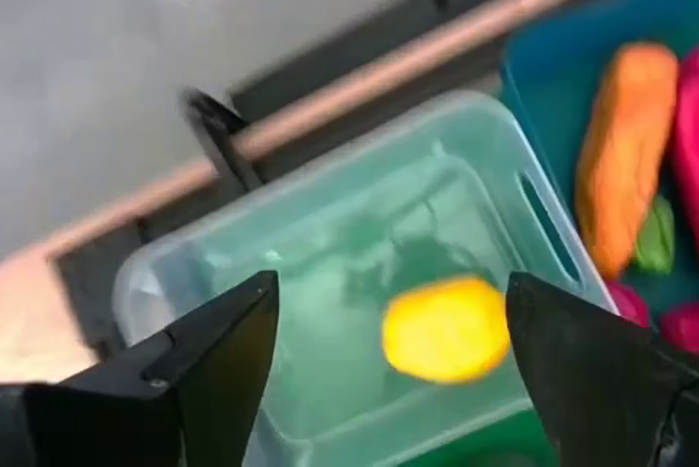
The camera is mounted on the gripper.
What lateral offset separates the yellow lemon at pixel x=445, y=329 from the gripper's fingertips? Tell me briefly. -> Close to 0.037 m to the right.
The yellow lemon at pixel x=445, y=329 — how far ahead of the fingertips along the approach axis? Tell me briefly. -> Approximately 0.112 m.
